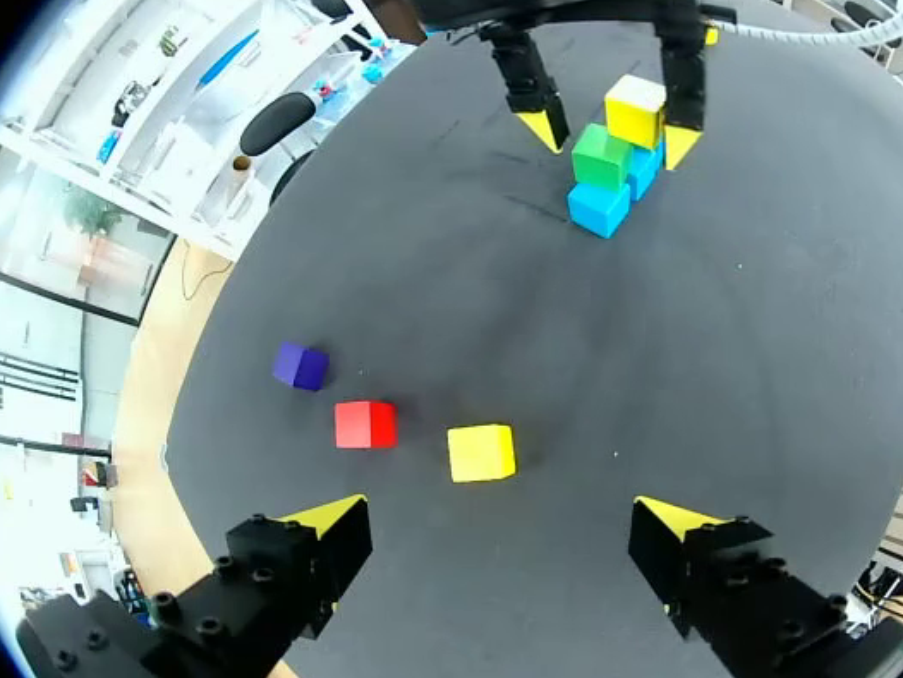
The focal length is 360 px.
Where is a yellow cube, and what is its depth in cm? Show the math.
Location: (483, 448)
Endpoints: (479, 425), (483, 480)
Span in pixels = √((483 − 479)² + (480 − 425)²) = 55 px
Actual span ≈ 3.0 cm
Depth = focal length × actual span ÷ span in pixels = 360 × 3.0 ÷ 55 = 19.6 cm
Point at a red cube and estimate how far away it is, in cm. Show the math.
Location: (364, 423)
Endpoints: (365, 402), (365, 447)
Span in pixels = 447 − 402 = 45 px
Actual span ≈ 2.9 cm
Depth = focal length × actual span ÷ span in pixels = 360 × 2.9 ÷ 45 = 23.2 cm
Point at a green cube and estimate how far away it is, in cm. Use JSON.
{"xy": [601, 155], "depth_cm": 17.6}
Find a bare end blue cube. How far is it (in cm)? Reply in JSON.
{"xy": [596, 208], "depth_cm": 20.3}
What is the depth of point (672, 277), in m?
0.210
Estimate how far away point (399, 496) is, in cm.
23.4
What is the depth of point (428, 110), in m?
0.299
